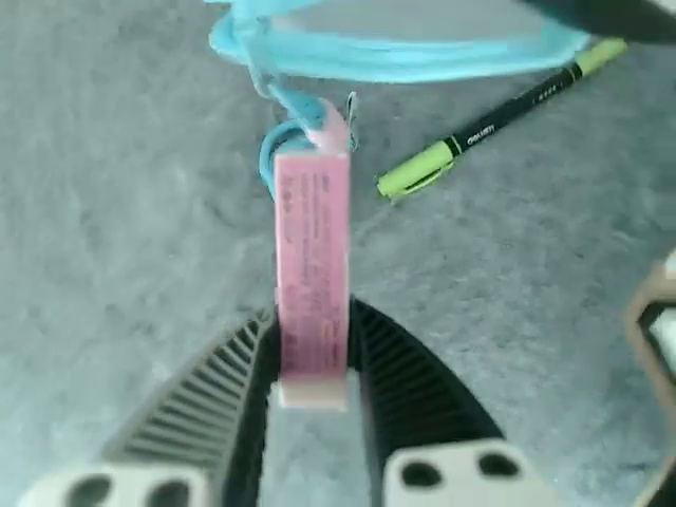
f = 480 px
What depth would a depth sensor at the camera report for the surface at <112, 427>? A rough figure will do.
27 centimetres
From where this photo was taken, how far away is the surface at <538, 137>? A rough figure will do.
24 centimetres
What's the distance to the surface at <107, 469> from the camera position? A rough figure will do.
7 centimetres
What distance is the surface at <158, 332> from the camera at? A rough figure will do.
27 centimetres
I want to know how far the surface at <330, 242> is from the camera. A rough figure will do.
11 centimetres
